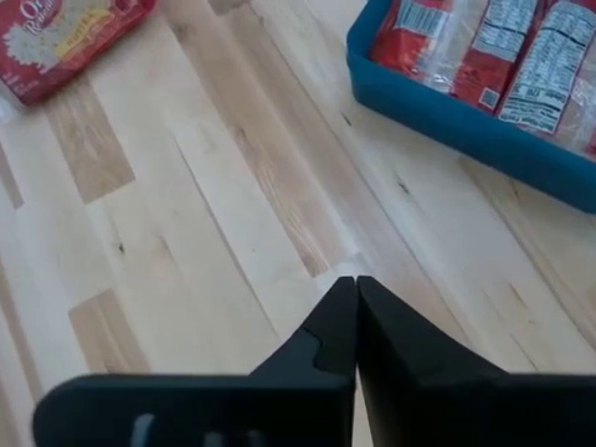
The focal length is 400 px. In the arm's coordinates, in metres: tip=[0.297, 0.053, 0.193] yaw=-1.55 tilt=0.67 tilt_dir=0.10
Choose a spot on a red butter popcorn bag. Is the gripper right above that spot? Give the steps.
Red butter popcorn bag: at (36, 39)
Spot straight below the gripper: (346, 331)
Error right in the image ≈ -0.283 m
Error up in the image ≈ 0.258 m
Image right, in the arm's axes = (cos(yaw), sin(yaw)) = (cos(-1.55), sin(-1.55)) = (0.021, -1.000)
Image up, in the arm's axes = (-sin(yaw), cos(yaw)) = (1.000, 0.021)
Move = error right * image right + error up * image up = -0.283 * (0.021, -1.000) + 0.258 * (1.000, 0.021) = (0.252, 0.288) m
New position = tip + move = (0.297, 0.053) + (0.252, 0.288) = (0.549, 0.341) m
Distance to move = sqrt(0.252^2 + 0.288^2) = 0.383 m
Lined up (within 0.02 m)? 0.383 >= 0.02, so no
